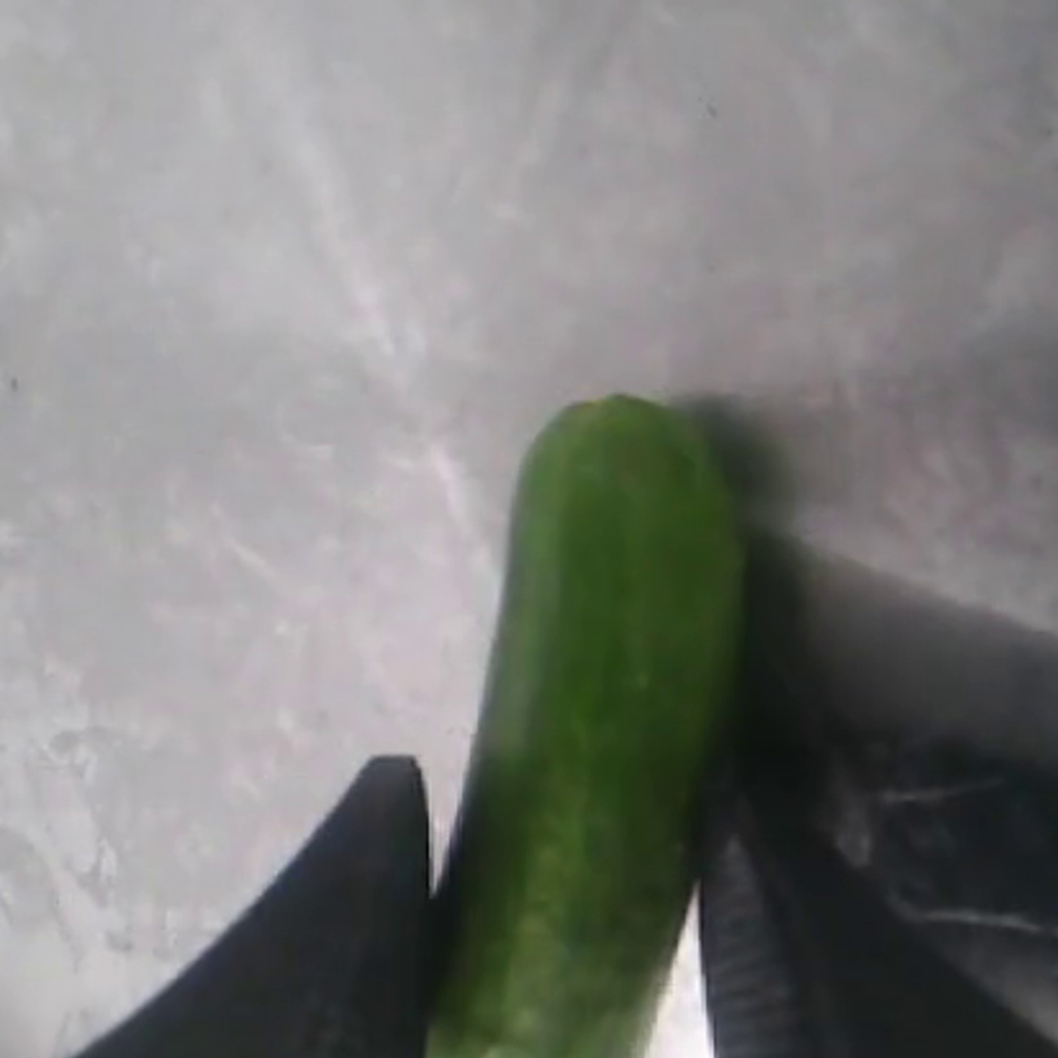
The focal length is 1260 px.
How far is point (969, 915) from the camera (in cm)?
11.2
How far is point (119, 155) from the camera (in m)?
0.16
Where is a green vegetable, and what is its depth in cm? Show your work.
Location: (581, 799)
Edges: (467, 782), (697, 825)
Size in the image = sqrt((697 - 467)^2 + (825 - 782)^2) = 234 px
Real size ≈ 2.0 cm
Depth = focal length * real size / size in the image = 1260 * 2.0 / 234 = 10.8 cm
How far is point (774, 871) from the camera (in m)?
0.09
